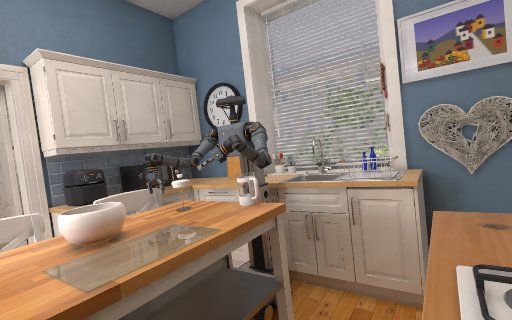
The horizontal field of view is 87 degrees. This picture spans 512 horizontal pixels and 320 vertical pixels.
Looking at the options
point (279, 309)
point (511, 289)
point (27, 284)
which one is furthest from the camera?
point (279, 309)

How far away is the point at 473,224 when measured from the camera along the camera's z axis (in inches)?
33.87

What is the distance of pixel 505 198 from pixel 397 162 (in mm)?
725

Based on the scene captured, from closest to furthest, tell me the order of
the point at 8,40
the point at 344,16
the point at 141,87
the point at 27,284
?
the point at 27,284
the point at 8,40
the point at 141,87
the point at 344,16

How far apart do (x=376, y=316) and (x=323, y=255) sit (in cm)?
52.6

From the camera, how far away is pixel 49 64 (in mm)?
2190

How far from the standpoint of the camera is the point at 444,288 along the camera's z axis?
0.538m

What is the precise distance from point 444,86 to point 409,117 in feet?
1.036

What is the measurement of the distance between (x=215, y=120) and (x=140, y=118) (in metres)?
0.890

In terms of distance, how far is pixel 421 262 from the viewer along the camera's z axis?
178.0 centimetres

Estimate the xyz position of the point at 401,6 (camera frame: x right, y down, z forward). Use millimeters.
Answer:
(1160, -1224, 2150)

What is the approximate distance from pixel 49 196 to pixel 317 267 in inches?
94.80

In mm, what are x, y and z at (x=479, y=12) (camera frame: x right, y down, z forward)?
(1560, -1029, 1883)

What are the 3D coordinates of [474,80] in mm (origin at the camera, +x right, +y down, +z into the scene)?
(1575, -573, 1944)

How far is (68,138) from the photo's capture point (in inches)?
89.35

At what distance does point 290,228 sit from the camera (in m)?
2.329

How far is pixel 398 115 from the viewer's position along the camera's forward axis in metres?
2.222

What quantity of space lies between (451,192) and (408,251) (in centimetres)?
66.5

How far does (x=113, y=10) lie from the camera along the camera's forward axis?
2985mm

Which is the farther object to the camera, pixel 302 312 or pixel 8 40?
pixel 8 40

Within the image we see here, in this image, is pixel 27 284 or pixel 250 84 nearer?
pixel 27 284

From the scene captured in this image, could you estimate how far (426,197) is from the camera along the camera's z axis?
218.6cm

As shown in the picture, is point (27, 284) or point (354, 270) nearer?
point (27, 284)
